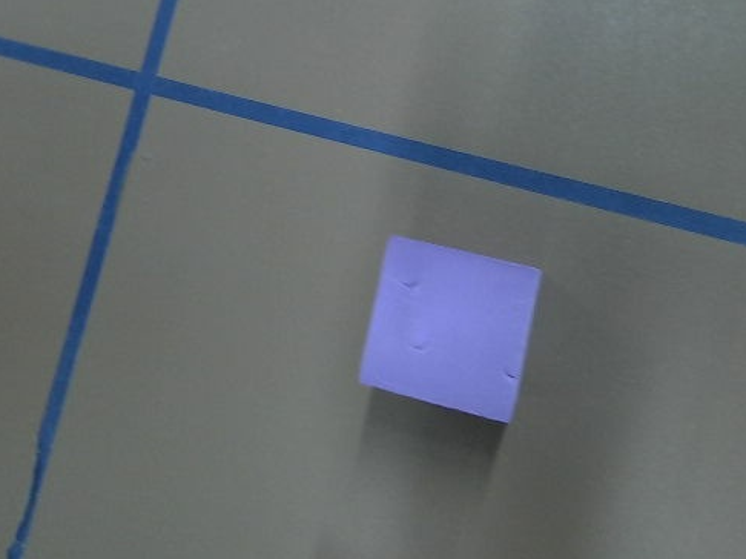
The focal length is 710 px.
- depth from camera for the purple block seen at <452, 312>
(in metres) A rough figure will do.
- 0.28 m.
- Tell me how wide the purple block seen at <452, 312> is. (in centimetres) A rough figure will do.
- 6 cm.
